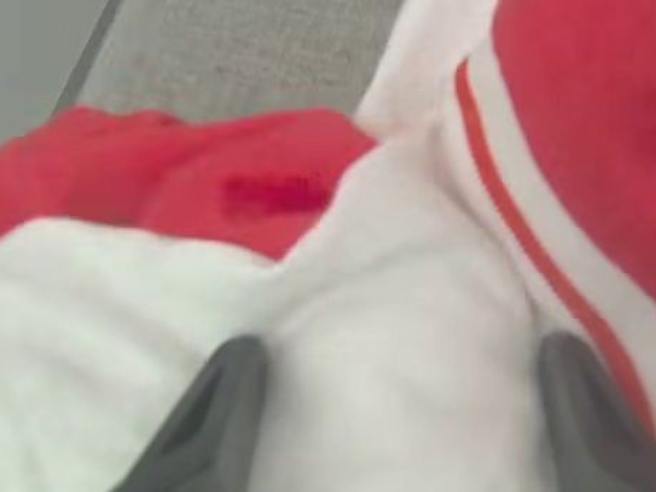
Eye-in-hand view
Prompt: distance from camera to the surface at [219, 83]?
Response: About 0.183 m from the camera.

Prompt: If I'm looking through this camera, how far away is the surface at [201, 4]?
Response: Maybe 0.194 m.

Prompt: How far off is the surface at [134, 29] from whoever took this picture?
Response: 0.200 m or so.

